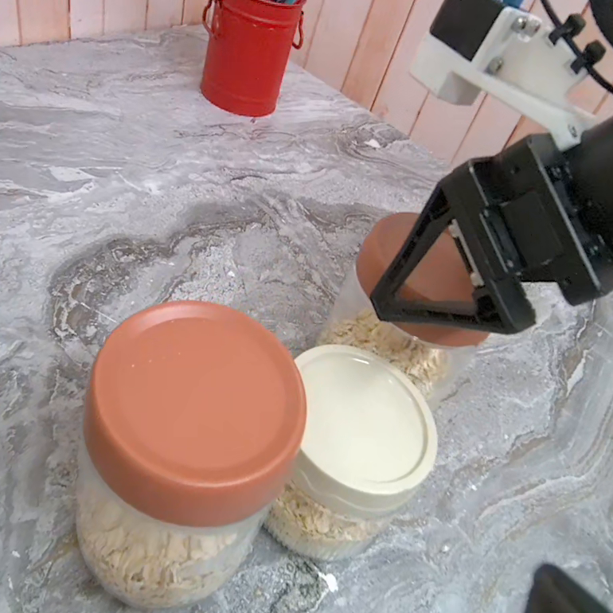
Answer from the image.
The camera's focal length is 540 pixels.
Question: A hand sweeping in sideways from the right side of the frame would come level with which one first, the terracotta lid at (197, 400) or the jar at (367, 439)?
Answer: the jar

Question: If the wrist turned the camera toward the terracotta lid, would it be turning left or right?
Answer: left

